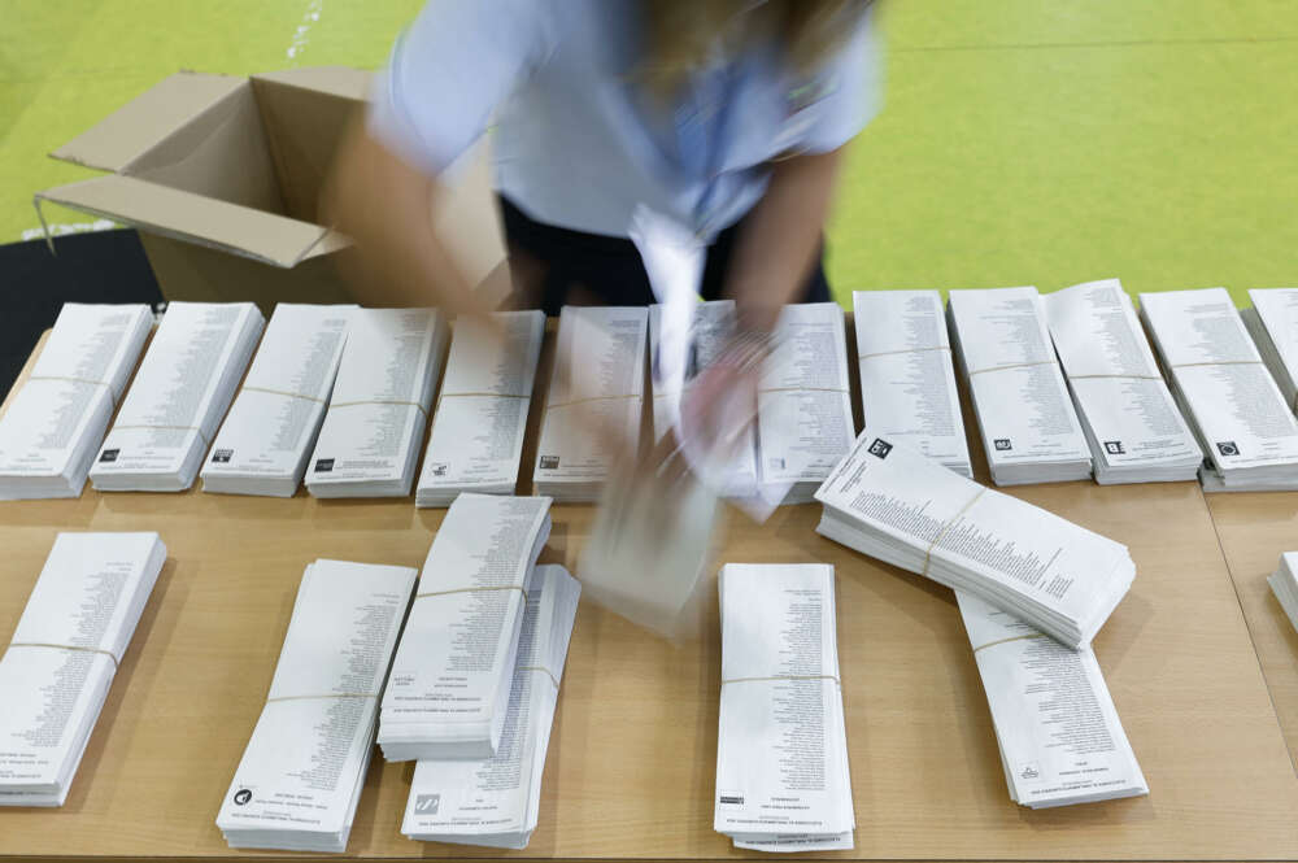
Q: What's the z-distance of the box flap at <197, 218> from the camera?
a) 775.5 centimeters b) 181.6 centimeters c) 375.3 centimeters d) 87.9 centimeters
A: b
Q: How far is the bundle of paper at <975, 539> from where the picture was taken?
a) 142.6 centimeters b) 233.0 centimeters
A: a
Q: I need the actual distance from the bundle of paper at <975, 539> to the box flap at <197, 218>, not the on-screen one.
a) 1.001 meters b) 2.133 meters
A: a
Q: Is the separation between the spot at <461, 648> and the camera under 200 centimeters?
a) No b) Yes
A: b
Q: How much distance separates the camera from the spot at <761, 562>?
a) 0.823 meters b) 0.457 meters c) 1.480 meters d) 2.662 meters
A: c
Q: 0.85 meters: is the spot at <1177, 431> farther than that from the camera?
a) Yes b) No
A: a
